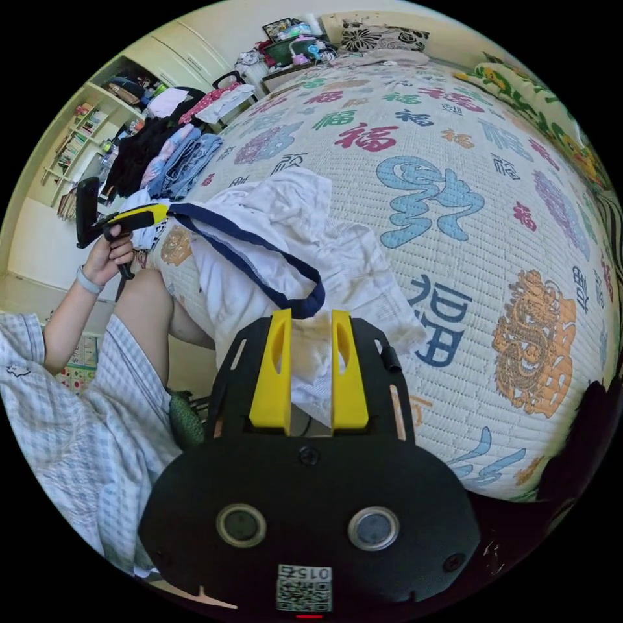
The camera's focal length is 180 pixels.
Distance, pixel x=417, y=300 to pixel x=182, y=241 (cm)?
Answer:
roughly 44 cm
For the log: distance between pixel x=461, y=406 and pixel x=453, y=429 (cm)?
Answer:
roughly 2 cm
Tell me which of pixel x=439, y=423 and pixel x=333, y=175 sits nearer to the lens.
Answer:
pixel x=439, y=423
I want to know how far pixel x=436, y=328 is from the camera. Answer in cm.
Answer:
roughly 15 cm
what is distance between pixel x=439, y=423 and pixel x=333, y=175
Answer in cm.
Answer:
roughly 32 cm
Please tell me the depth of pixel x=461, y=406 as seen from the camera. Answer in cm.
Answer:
roughly 12 cm
